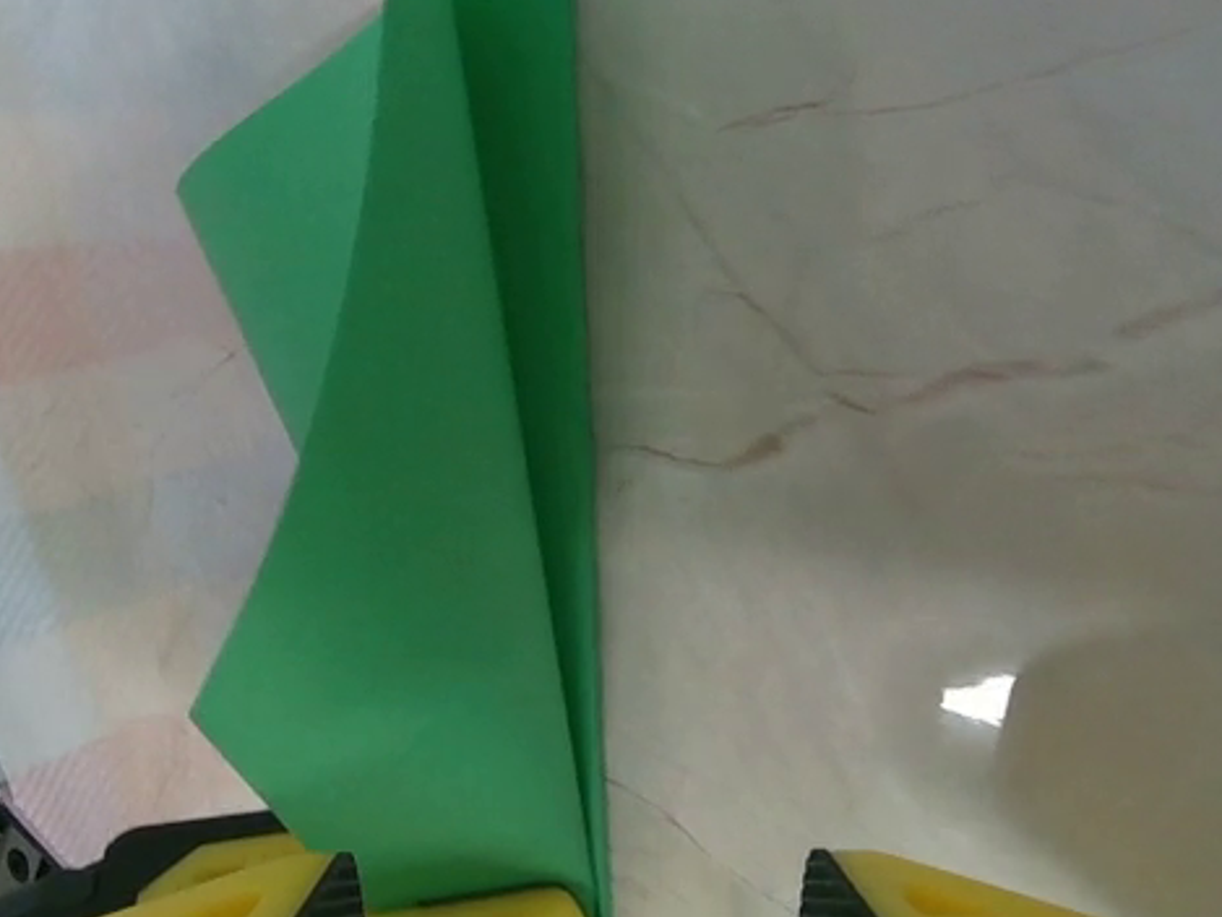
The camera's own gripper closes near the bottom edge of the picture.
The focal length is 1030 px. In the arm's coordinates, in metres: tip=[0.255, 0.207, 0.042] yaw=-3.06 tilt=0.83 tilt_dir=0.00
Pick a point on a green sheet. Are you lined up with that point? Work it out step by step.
Green sheet: pixel (399, 691)
Spot straight below the gripper: (802, 751)
Gap right in the picture ~ -0.039 m
Gap up in the picture ~ 0.002 m
Picture right, in the arm's axes = (cos(yaw), sin(yaw)) = (cos(-3.06), sin(-3.06)) = (-0.997, -0.082)
Picture up, in the arm's axes = (-sin(yaw), cos(yaw)) = (0.082, -0.997)
Move = gap right * picture right + gap up * picture up = -0.039 * (-0.997, -0.082) + 0.002 * (0.082, -0.997) = (0.039, 0.001) m
Goal = tip + move = (0.255, 0.207) + (0.039, 0.001) = (0.294, 0.208) m
Distance to move = sqrt(0.039**2 + 0.001**2) = 0.039 m
Lined up (within 0.02 m)? 0.039 >= 0.02, so no
